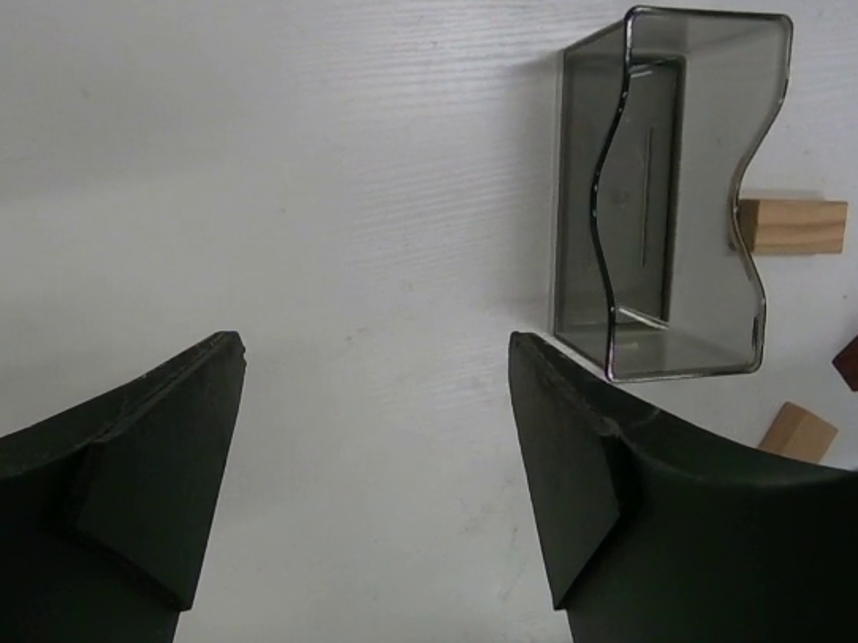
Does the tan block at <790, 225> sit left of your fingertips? No
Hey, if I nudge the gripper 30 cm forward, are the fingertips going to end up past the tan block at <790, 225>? Yes
